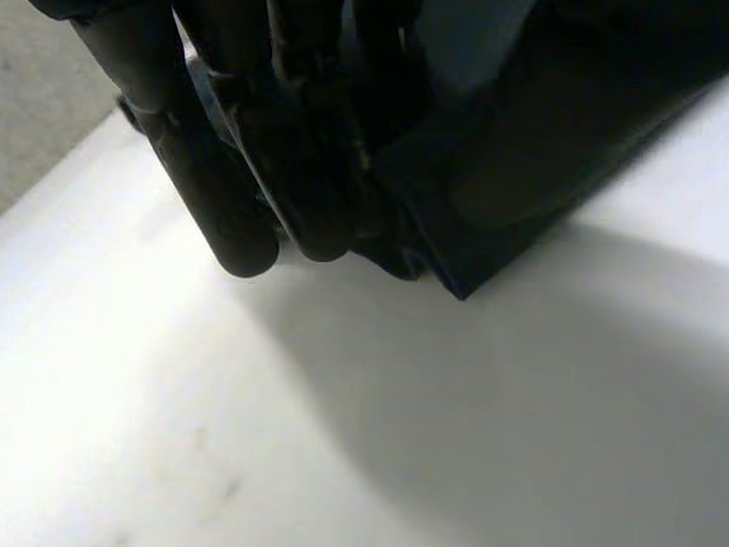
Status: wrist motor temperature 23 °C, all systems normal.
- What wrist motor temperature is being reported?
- 23 °C
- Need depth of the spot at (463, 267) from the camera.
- 120 millimeters.
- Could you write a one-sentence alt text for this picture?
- A black robotic hand holds a dark item over a white surface with a few faint smudges.
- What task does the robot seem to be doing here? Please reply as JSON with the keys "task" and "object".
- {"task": "gripping or handling an item on a white surface", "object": "dark item, possibly fabric"}
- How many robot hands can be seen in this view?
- Just one
